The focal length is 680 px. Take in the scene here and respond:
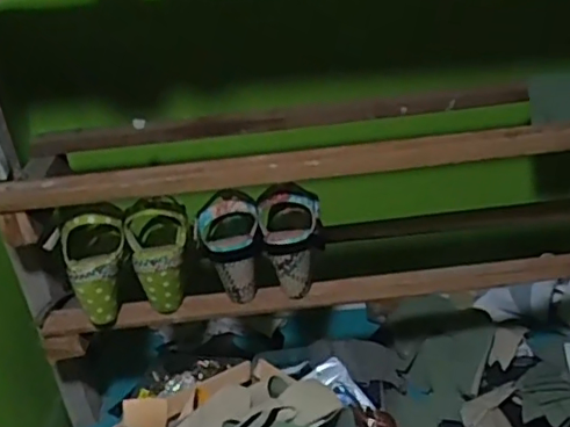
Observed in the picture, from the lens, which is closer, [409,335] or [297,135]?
[297,135]

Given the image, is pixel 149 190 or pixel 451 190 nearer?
pixel 149 190

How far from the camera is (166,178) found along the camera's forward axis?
82.8 centimetres

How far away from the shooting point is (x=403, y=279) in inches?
35.81

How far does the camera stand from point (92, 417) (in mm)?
1111

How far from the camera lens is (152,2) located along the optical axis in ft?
3.594

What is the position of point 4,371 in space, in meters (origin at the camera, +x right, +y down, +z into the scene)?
(-0.398, 0.225, 0.988)

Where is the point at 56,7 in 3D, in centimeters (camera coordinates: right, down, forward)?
(-36.5, -33.0, 110.5)

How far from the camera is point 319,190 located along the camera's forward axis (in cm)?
101.2

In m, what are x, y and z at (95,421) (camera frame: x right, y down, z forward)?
(-0.301, 0.333, 1.101)

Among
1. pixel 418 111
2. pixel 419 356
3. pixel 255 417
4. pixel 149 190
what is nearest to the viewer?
pixel 255 417

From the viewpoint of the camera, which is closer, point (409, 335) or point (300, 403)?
point (300, 403)

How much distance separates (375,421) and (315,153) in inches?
12.73

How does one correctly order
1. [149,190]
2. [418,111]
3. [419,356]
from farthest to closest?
[419,356], [418,111], [149,190]

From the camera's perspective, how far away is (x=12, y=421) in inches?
38.56

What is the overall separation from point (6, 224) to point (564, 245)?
2.837 ft

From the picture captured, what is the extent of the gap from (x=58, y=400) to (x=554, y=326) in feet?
2.783

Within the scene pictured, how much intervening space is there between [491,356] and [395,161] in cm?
42.2

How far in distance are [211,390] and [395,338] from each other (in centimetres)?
43.6

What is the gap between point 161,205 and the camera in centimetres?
89.7

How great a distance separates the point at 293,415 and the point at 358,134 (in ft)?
1.476

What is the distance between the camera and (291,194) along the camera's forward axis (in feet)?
2.901

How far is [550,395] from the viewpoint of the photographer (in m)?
0.994
